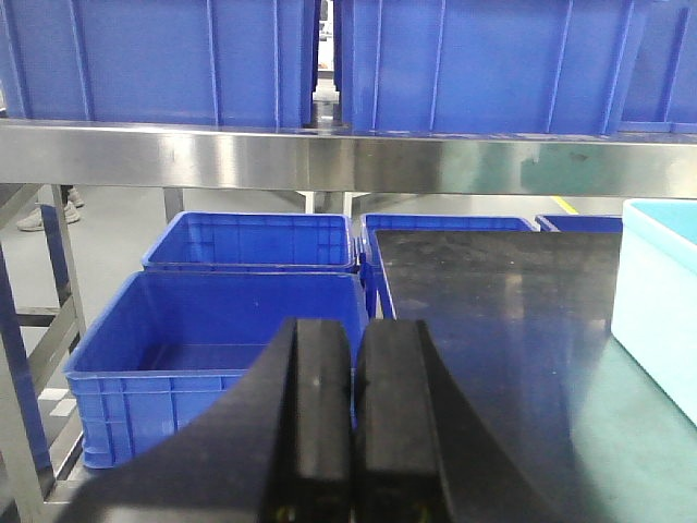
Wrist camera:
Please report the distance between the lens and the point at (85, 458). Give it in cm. The distance from the camera to the point at (85, 458) is 74.6 centimetres.
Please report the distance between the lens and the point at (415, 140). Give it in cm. The distance from the camera to the point at (415, 140) is 56.2 centimetres.
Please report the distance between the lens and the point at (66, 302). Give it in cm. The distance from the camera to the point at (66, 302) is 119.1 centimetres.
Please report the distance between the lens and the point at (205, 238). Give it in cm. The distance from the camera to the point at (205, 238) is 127.4 centimetres.
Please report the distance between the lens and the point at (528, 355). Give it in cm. The distance from the camera to the point at (528, 355) is 38.5 centimetres.
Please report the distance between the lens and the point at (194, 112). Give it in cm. The distance from the camera to the point at (194, 112) is 58.9 centimetres.
